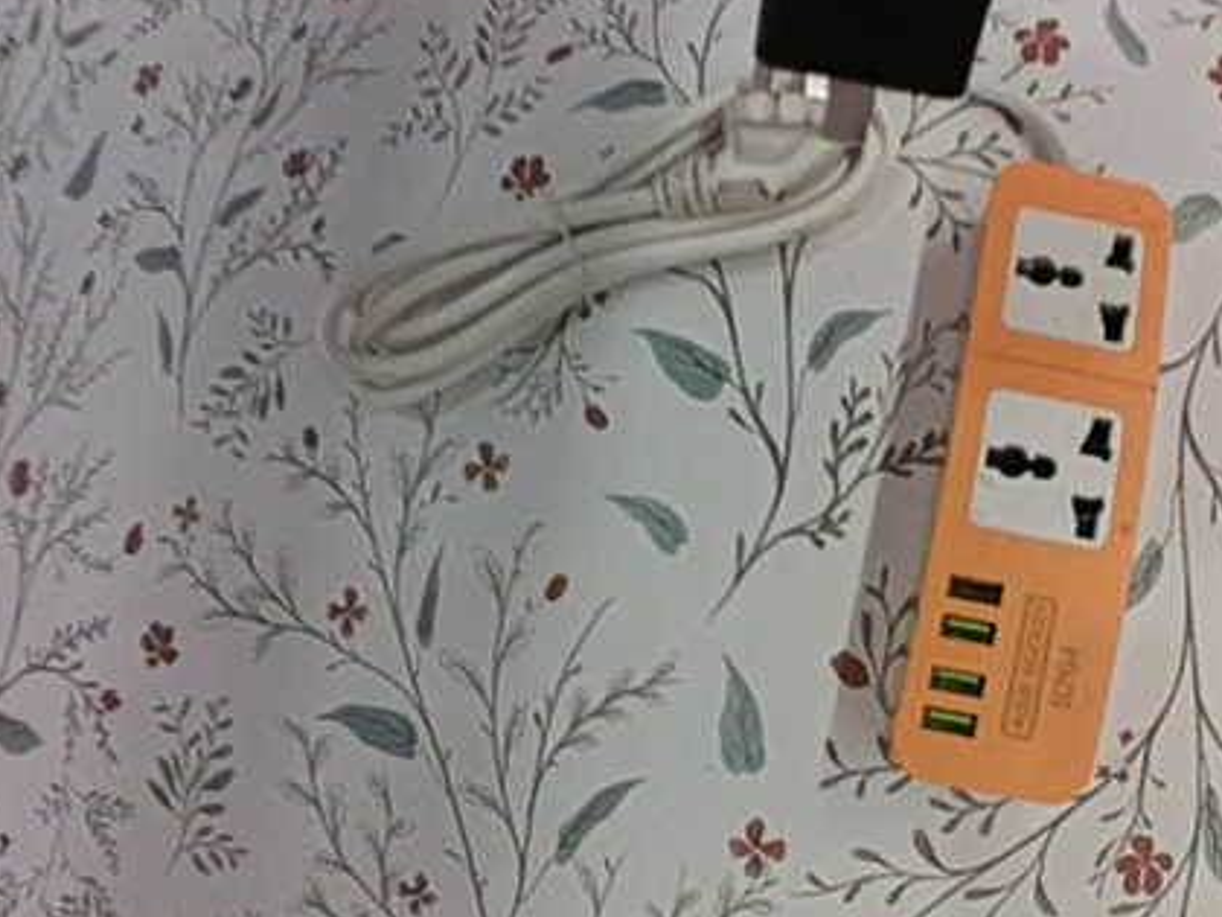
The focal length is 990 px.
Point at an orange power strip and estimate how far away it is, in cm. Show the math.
Position in the image: (1054, 409)
Opposite edges: (945, 466), (1140, 502)
Apparent size = sqrt((1140 - 945)**2 + (502 - 466)**2) = 198 px
Physical size ~ 4.8 cm
Depth = focal length * physical size / apparent size = 990 * 4.8 / 198 = 24.0 cm
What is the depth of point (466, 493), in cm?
28.3
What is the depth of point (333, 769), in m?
0.28
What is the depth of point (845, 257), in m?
0.28
